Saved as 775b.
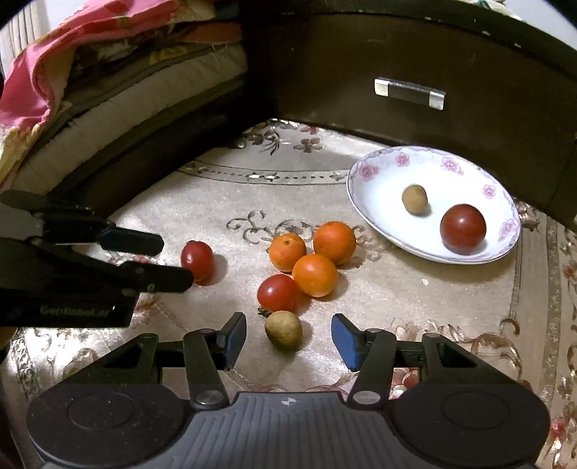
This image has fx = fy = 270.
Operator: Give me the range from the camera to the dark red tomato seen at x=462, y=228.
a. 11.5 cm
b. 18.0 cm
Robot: b.
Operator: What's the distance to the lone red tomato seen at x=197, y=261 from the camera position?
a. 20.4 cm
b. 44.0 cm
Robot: a.
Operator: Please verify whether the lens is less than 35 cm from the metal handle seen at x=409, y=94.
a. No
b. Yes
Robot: b.
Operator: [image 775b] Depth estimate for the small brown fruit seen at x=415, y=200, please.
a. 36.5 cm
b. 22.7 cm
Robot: b.
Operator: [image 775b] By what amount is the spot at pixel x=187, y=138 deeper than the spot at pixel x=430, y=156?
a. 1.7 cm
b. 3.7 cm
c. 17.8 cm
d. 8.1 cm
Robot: d.
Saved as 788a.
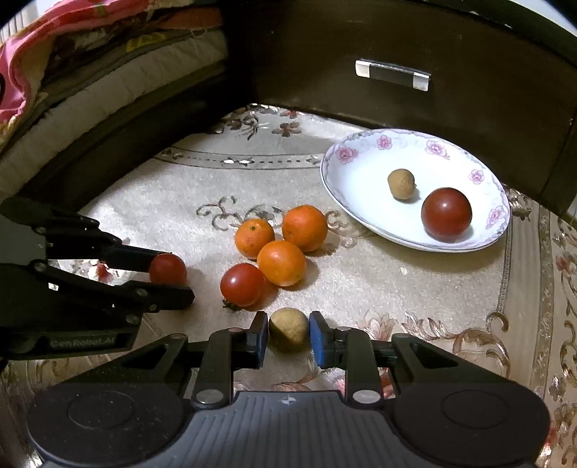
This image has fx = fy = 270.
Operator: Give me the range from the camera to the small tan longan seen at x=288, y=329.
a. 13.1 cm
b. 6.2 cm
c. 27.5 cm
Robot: a.
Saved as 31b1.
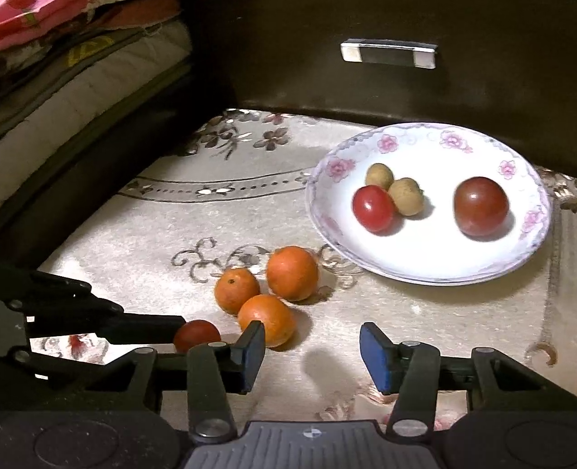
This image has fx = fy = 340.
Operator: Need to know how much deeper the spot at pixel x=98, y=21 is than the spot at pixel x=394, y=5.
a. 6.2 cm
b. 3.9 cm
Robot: a.
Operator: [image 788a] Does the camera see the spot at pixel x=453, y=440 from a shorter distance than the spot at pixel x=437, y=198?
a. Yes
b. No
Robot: a.
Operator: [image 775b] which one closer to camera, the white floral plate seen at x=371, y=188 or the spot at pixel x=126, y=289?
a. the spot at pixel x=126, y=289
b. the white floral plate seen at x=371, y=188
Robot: a.
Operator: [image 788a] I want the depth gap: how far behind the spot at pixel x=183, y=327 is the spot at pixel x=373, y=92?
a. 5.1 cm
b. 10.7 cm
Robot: b.
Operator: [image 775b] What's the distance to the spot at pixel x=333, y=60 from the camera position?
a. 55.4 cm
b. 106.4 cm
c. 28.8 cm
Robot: c.
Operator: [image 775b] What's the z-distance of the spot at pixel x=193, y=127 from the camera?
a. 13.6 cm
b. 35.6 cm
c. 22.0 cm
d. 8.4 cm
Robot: b.
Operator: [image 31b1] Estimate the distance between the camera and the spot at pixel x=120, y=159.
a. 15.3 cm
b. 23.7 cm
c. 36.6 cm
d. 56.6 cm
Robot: c.
